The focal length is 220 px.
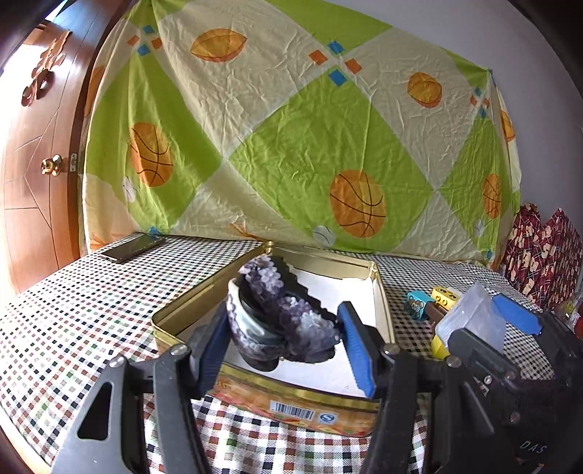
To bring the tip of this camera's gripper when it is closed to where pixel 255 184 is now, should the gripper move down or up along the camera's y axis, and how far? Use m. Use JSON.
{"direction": "up", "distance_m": 0.183}

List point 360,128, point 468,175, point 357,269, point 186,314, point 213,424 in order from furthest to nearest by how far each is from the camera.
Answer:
point 468,175 → point 360,128 → point 357,269 → point 186,314 → point 213,424

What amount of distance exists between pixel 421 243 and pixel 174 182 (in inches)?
26.35

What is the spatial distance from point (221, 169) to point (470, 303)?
1.676 ft

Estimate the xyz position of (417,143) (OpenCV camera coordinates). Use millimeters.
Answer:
(348, -277, 462)

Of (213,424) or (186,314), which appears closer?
(213,424)

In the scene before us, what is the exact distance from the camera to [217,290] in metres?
0.257

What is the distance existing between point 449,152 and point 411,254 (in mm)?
330

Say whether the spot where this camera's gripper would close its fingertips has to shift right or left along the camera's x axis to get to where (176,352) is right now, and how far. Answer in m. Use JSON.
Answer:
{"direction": "left", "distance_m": 0.042}

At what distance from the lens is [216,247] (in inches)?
19.43

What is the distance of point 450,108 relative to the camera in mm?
427

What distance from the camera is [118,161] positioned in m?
0.429

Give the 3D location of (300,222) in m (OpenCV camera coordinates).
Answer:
(0.036, -0.065, 0.530)

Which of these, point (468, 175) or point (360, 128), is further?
point (468, 175)

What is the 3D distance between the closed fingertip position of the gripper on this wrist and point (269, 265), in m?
0.028

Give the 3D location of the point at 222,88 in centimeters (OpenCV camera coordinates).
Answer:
(-14.1, -36.7, 39.5)

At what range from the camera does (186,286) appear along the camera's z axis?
30.7 centimetres

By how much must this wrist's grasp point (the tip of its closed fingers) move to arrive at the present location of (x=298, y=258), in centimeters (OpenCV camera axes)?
(2.5, -1.9, 27.0)

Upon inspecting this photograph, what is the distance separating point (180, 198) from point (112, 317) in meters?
0.349

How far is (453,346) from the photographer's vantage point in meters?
0.093

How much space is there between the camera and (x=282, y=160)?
46.3cm

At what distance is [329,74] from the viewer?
15.79 inches

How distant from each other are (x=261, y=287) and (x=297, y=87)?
0.489 metres

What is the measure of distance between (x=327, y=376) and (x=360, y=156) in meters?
0.462

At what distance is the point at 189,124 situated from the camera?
1.415 feet

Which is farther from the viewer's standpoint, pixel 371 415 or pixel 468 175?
pixel 468 175

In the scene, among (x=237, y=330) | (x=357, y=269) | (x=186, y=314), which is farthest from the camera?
(x=357, y=269)
